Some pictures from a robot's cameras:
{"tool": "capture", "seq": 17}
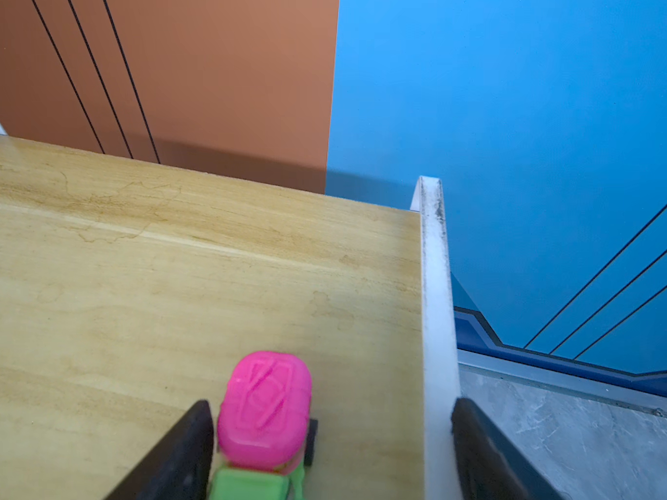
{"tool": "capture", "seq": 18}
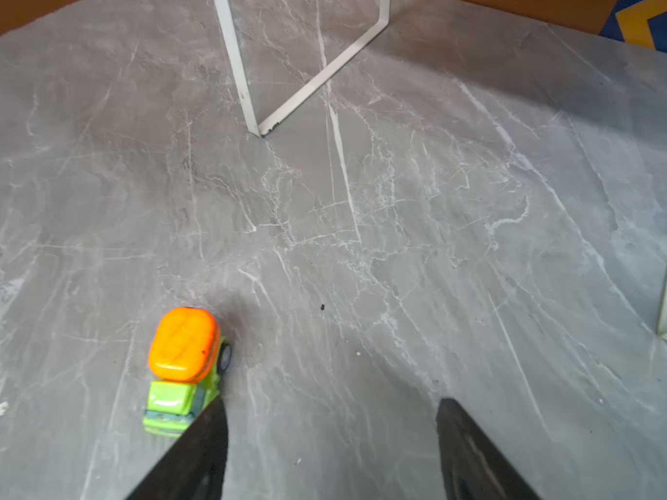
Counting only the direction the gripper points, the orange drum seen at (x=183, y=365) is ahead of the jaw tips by 0.041 m.
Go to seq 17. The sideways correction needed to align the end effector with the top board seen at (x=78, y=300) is 0.108 m left.
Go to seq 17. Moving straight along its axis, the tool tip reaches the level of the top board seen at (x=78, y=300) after 0.053 m.
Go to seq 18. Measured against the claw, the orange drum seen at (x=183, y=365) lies left.
